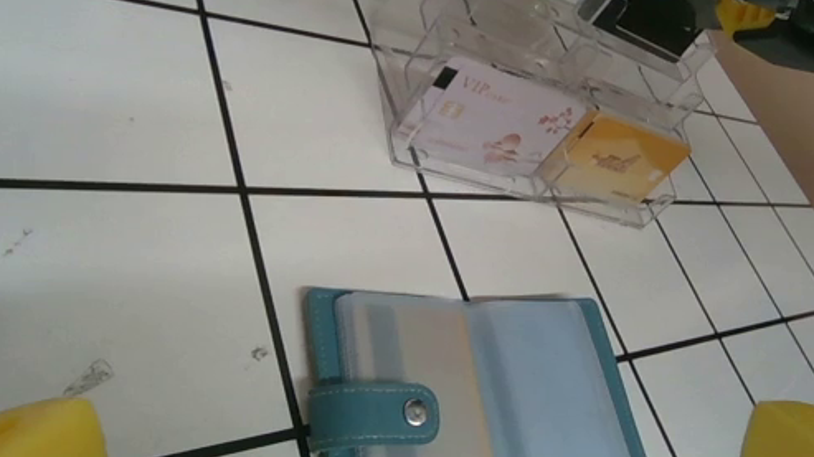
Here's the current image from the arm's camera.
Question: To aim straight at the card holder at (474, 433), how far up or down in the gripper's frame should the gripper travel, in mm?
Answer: 125 mm down

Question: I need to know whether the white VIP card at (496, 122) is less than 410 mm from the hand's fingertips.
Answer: Yes

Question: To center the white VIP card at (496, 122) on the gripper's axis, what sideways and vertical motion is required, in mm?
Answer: 41 mm to the right, 50 mm down

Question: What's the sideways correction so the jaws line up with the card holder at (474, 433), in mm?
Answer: 21 mm to the right

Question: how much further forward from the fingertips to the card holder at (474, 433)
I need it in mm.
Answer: 118 mm

